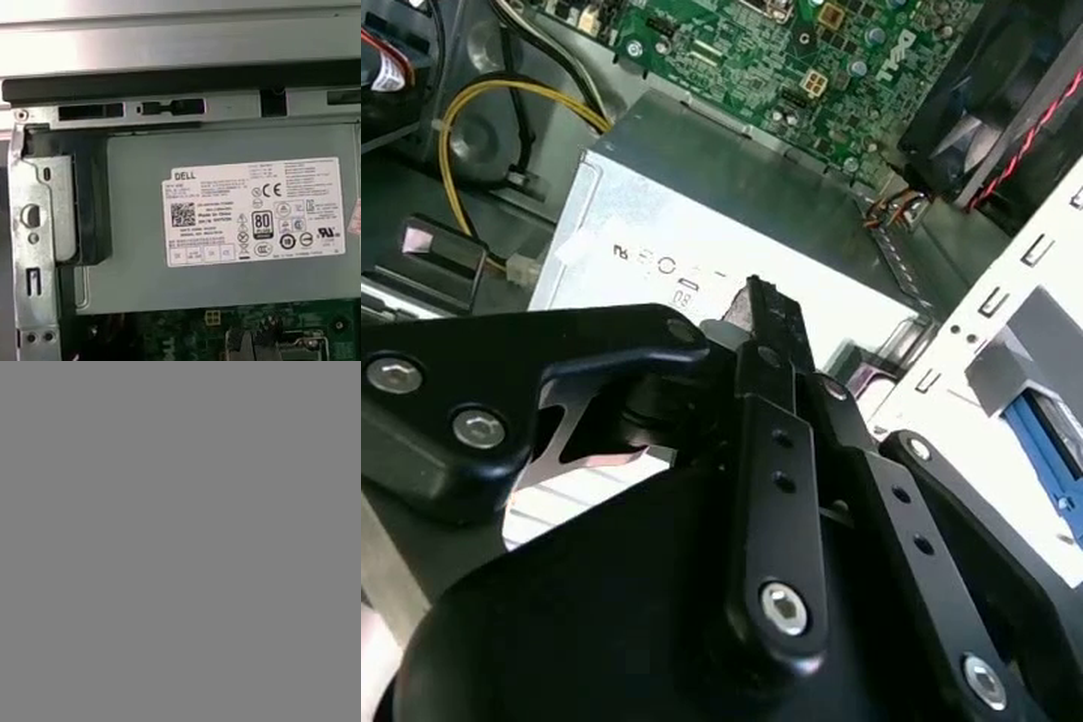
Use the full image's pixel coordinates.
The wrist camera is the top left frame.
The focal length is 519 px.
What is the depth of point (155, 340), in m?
0.360
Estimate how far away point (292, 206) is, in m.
0.223
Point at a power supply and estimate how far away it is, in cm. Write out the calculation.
Position in the image: (235, 223)
Edge pixels: (218, 129), (229, 304)
Span in pixels = √((229 - 218)² + (304 - 129)²) = 175 px
Physical span ≈ 7.6 cm
Distance from the camera = focal length · physical span / span in pixels = 519 · 7.6 / 175 = 22.5 cm
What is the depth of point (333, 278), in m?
0.223
